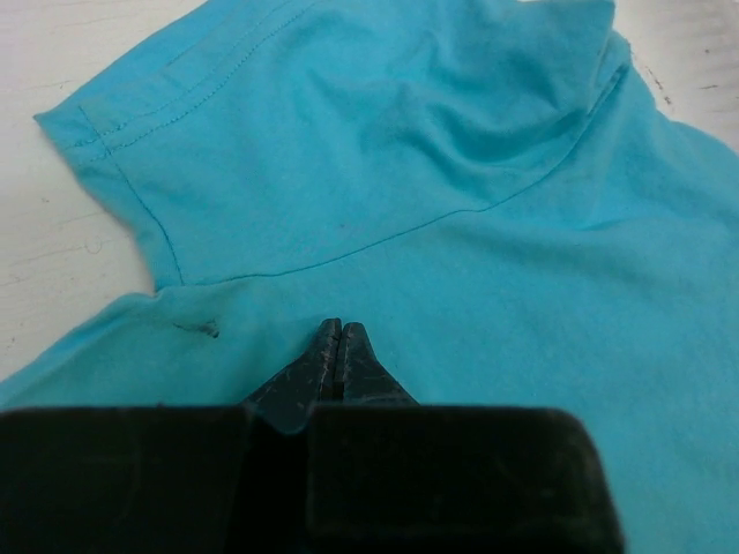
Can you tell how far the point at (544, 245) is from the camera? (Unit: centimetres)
16.8 centimetres.

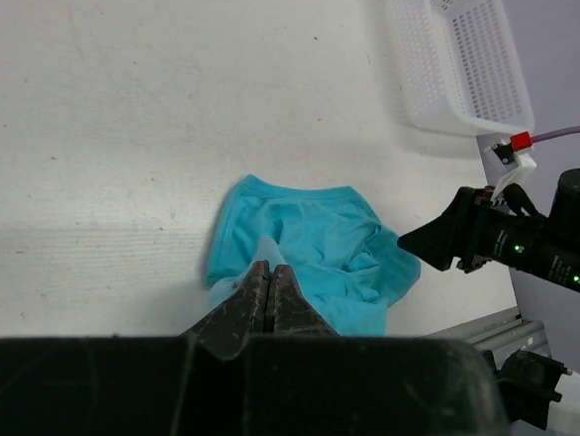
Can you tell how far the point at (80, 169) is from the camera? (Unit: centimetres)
38.6 centimetres.

